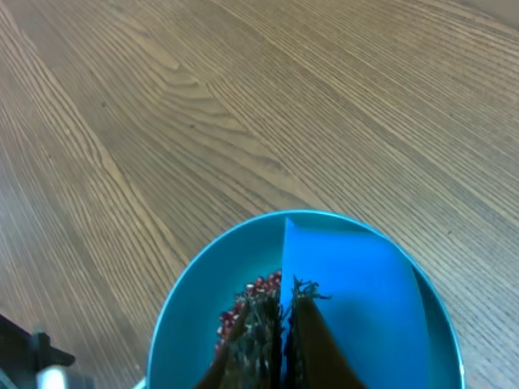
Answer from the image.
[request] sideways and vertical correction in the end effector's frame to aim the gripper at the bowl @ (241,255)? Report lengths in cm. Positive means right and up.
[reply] [-3.4, -9.0]
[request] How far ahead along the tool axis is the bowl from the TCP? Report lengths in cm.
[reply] 14.2
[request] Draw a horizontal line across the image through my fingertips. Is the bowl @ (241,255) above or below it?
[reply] above
